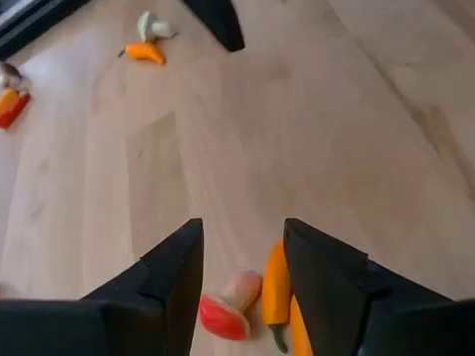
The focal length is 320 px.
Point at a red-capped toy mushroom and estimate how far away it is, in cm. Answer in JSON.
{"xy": [221, 310], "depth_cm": 14.7}
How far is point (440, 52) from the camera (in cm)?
17.9
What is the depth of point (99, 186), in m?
0.262
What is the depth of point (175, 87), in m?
0.273
